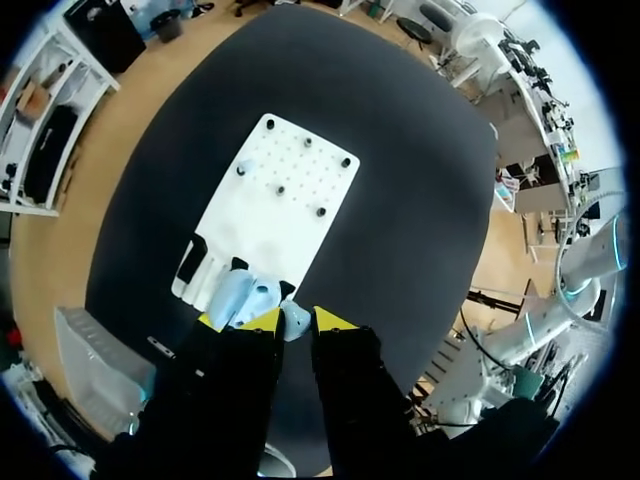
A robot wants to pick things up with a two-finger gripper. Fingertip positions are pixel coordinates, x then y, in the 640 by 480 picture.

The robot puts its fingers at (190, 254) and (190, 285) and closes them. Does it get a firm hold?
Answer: No

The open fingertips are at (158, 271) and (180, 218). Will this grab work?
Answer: No

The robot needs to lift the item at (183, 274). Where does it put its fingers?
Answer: [[183, 250], [209, 267]]

